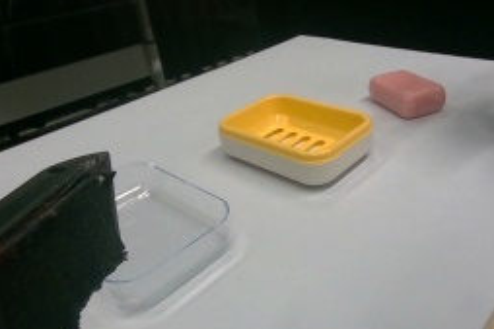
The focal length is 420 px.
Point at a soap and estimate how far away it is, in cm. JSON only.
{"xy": [405, 92], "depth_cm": 44.9}
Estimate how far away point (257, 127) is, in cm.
43.6
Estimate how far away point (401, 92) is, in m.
0.451
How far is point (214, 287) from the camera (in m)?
0.271
